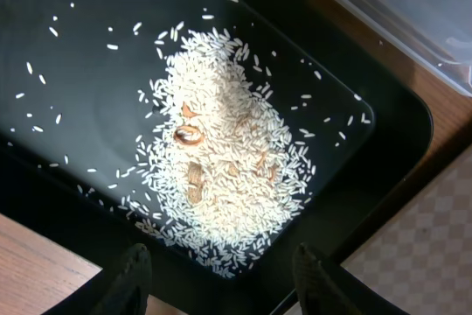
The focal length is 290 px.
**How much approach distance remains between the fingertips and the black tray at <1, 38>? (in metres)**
0.113 m.

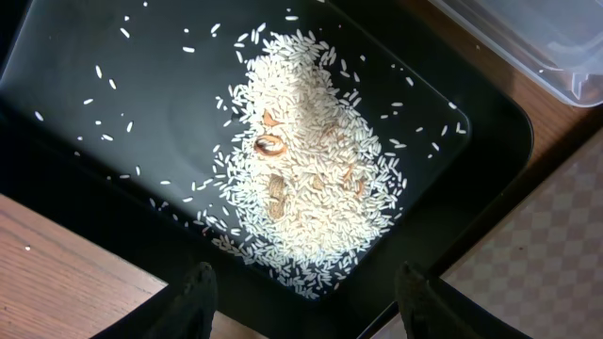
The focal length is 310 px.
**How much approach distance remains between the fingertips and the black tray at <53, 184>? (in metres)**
0.081 m.

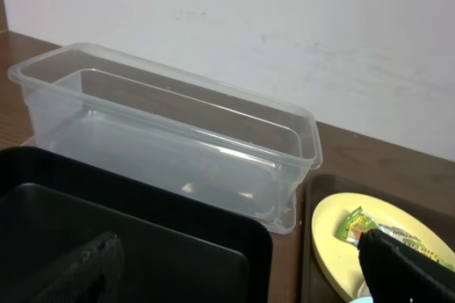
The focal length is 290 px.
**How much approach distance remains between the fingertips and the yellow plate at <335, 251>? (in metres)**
0.162 m.

